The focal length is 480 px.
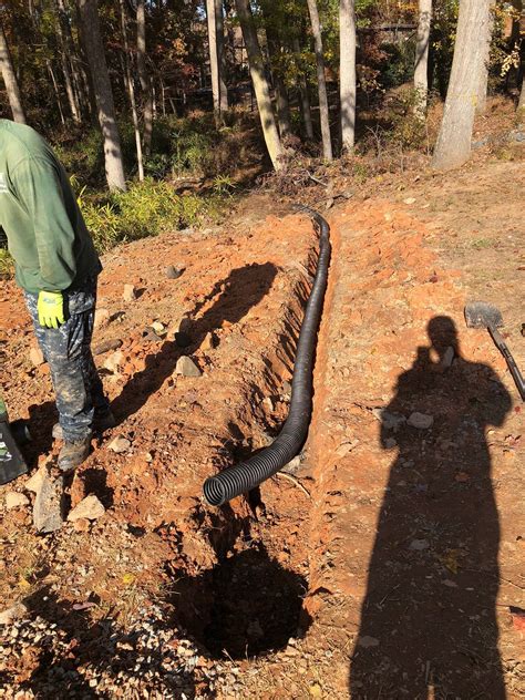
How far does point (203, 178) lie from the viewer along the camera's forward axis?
1424cm

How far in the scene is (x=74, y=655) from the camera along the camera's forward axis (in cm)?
230

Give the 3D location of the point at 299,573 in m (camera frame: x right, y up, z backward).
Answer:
(0.26, -1.55, -3.31)

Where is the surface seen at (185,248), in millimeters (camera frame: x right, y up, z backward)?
(-1335, 1758, -8242)

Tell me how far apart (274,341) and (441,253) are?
2767 mm

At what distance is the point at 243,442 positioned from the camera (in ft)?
13.5

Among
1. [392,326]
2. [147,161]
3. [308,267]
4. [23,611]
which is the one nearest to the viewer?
[23,611]

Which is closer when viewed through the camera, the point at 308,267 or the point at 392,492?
the point at 392,492

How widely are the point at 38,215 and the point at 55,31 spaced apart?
20.5 m

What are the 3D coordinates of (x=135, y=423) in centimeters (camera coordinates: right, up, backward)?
(-103, -60, -386)

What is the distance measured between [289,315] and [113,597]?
3.90 m

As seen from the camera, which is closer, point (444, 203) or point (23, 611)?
point (23, 611)

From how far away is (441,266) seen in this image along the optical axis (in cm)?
598

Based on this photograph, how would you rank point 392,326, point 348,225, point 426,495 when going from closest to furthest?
point 426,495, point 392,326, point 348,225

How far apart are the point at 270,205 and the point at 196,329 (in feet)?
20.0

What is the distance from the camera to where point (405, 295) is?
219 inches

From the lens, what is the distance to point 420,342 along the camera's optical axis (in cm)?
493

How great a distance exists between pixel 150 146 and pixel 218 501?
584 inches

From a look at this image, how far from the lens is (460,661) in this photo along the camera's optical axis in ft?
7.48

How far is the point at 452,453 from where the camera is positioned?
145 inches

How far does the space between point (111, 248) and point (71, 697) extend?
25.1ft

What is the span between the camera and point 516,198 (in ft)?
25.2

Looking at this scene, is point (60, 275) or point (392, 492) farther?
point (392, 492)
